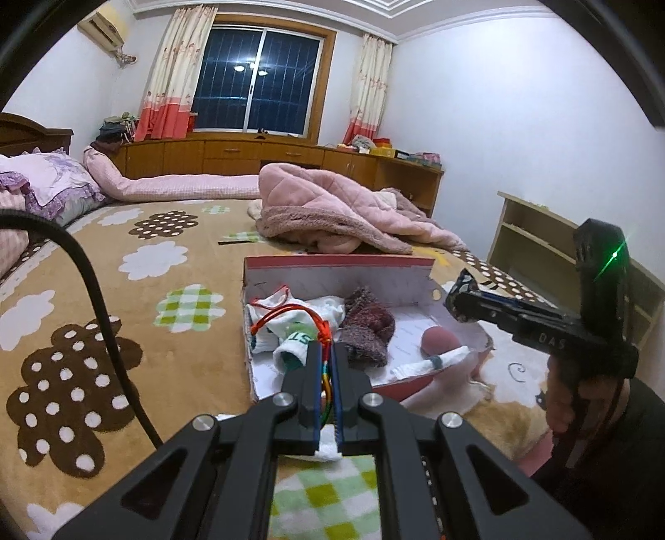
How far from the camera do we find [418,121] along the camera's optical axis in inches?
79.12

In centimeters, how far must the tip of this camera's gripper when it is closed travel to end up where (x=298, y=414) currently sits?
5.6

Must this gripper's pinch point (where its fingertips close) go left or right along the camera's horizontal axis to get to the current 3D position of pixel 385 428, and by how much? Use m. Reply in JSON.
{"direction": "right", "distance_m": 0.019}

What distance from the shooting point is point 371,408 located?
74mm

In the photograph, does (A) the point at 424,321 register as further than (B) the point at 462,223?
No

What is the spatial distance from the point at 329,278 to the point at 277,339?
0.110 m

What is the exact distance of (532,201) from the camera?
1129mm

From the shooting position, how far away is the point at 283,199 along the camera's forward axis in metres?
0.567

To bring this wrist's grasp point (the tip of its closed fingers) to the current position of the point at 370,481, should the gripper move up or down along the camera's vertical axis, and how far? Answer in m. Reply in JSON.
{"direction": "down", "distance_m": 0.128}

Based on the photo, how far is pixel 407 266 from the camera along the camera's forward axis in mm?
360

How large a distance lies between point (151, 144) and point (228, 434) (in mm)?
2530

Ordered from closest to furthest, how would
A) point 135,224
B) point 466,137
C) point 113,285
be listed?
point 113,285 < point 135,224 < point 466,137

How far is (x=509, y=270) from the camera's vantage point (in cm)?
126.0

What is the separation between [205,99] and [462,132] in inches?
102.33

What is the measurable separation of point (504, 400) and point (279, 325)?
0.300m

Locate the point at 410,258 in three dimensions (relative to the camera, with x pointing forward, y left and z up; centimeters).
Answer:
(35.2, -13.0, 3.7)

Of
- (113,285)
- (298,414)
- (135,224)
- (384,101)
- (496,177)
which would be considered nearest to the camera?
(298,414)

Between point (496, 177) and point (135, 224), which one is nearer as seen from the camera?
point (135, 224)

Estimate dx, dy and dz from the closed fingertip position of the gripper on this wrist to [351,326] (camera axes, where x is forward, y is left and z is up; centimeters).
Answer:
(14.7, -3.4, -1.2)

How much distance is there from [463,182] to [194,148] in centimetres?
230.1

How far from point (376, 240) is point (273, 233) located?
247 mm

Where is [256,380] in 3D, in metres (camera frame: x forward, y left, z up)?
(0.244, 0.067, -0.099)

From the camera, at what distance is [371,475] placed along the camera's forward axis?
166mm

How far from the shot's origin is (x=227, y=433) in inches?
2.59

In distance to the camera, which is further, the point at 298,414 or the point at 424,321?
the point at 424,321

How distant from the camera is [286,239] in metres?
0.614

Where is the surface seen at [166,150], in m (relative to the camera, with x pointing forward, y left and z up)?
(1.732, 1.386, 1.199)
